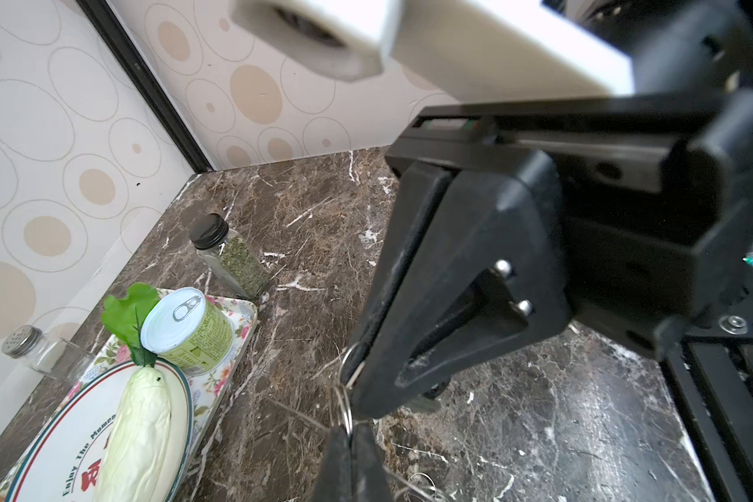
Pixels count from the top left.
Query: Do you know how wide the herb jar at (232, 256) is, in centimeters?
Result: 5.2
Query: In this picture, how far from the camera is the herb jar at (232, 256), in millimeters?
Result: 356
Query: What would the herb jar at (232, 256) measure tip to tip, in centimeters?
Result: 11.5
